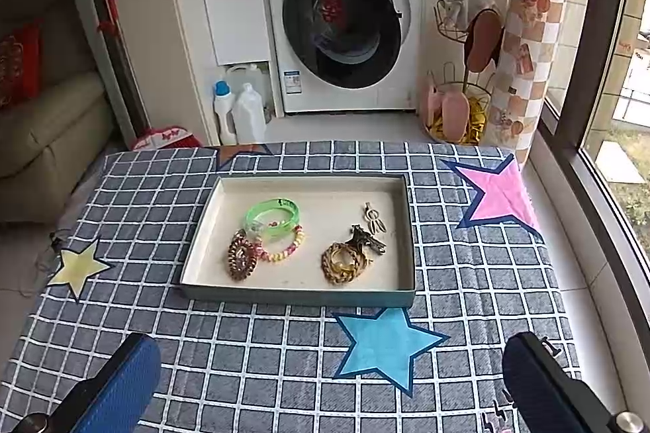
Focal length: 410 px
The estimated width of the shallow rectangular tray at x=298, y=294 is 30.4 centimeters.
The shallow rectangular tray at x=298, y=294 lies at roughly 47.1 centimeters from the camera.
